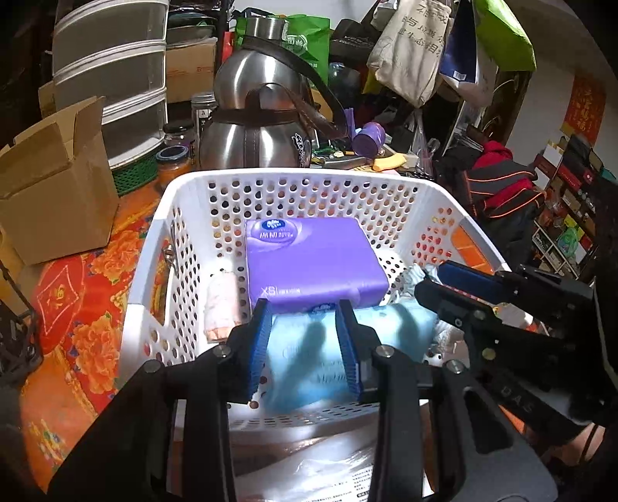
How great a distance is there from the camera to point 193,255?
0.23 meters

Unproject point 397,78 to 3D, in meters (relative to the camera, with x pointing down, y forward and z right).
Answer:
(-0.508, 0.556, 0.291)

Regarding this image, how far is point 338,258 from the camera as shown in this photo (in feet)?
0.68

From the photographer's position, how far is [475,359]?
0.08 meters

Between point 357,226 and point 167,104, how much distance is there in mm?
762

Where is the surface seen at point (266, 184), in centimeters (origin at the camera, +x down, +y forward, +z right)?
(-5.7, 22.2, -3.4)

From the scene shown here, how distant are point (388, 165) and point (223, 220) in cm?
39.8

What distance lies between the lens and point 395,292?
26.7 cm

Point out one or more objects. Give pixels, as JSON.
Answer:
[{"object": "red-orange floral tablecloth", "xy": [92, 278]}]

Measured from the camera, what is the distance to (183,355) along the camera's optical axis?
147 mm

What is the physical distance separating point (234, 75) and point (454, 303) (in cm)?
30.3

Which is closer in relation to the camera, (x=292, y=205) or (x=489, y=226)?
(x=292, y=205)

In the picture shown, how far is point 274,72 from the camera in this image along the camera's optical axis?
8.55 inches

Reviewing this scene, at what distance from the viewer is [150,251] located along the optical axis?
12.8 cm

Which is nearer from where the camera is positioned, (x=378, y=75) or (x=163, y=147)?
(x=163, y=147)

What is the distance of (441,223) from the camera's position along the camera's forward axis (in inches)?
10.00

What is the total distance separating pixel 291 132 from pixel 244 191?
0.366 ft

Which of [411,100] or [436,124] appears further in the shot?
[436,124]
